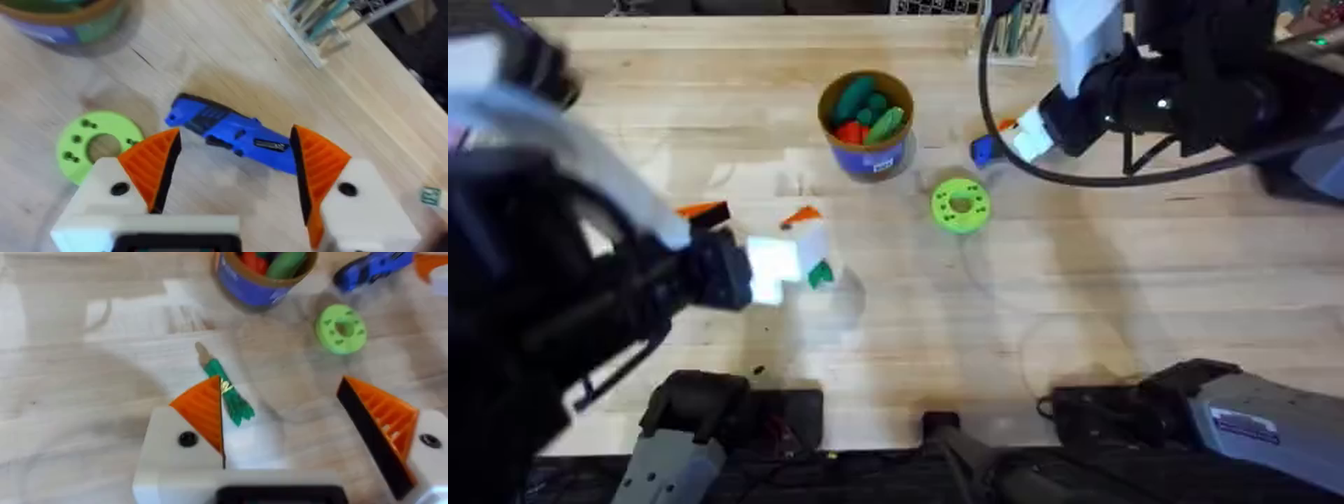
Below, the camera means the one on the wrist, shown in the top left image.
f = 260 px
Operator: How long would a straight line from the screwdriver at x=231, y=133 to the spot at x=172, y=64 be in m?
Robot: about 0.120m
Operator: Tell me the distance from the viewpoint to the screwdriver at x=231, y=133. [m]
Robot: about 0.314m
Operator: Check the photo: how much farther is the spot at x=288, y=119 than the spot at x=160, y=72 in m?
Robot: about 0.055m
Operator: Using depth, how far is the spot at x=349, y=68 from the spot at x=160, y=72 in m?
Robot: about 0.313m
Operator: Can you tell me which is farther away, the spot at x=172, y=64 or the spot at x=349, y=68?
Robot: the spot at x=349, y=68
